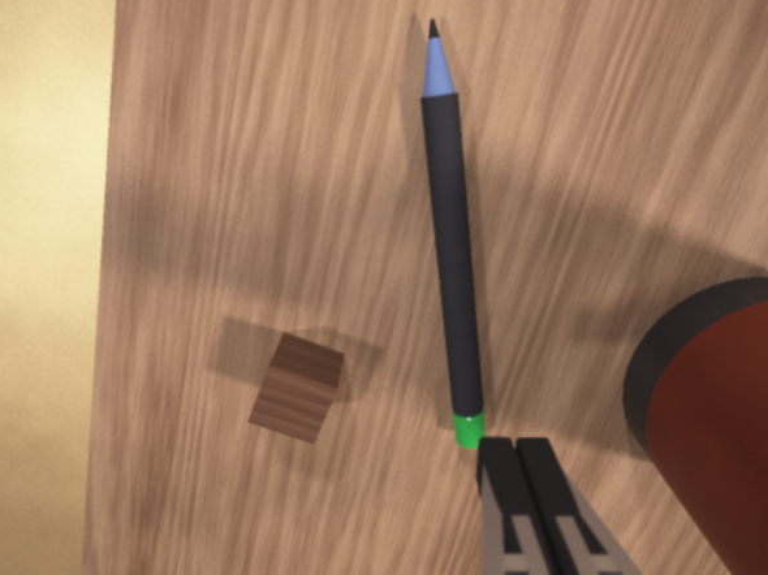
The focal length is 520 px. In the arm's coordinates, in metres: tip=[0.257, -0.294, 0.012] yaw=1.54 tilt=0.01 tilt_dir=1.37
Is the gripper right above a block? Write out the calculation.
Block: at (297, 388)
Where the gripper would land: (476, 352)
Error right in the picture ~ -0.048 m
Error up in the picture ~ -0.004 m
Picture right, in the arm's axes = (cos(yaw), sin(yaw)) = (cos(1.54), sin(1.54)) = (0.031, 1.000)
Picture up, in the arm's axes = (-sin(yaw), cos(yaw)) = (-1.000, 0.031)
Move = error right * picture right + error up * picture up = -0.048 * (0.031, 1.000) + (-0.004) * (-1.000, 0.031) = (0.003, -0.048) m
Goal = tip + move = (0.257, -0.294) + (0.003, -0.048) = (0.260, -0.342) m
Length of the move = sqrt(0.003**2 + (-0.048)**2) = 0.048 m
Lined up (within 0.02 m)? 0.048 >= 0.02, so no
